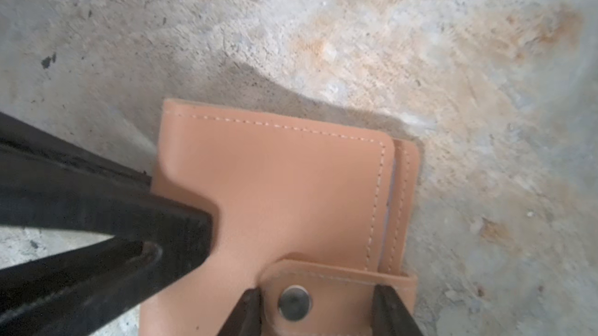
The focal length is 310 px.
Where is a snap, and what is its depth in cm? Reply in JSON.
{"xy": [295, 301], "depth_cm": 9.7}
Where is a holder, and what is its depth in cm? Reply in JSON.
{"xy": [272, 175], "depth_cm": 10.1}
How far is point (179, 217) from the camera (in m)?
0.09
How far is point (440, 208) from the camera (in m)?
0.10
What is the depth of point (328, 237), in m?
0.10
